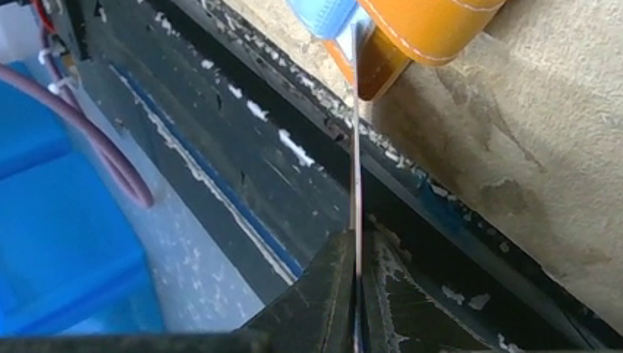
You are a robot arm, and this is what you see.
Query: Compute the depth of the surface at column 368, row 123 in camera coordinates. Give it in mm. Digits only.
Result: 165
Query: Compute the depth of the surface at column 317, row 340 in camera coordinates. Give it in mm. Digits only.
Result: 82
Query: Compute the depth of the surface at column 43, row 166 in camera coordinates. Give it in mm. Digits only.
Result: 569
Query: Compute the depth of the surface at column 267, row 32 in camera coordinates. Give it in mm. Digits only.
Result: 189
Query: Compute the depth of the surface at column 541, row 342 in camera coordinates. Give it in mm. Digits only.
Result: 141
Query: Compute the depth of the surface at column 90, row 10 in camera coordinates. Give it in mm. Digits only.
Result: 341
